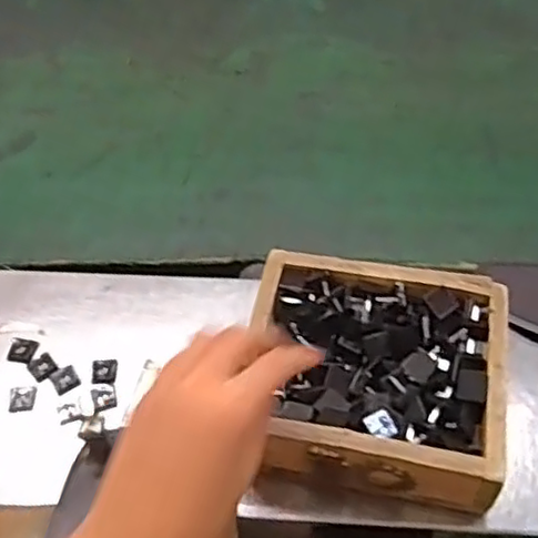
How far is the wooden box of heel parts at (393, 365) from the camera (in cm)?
50.4
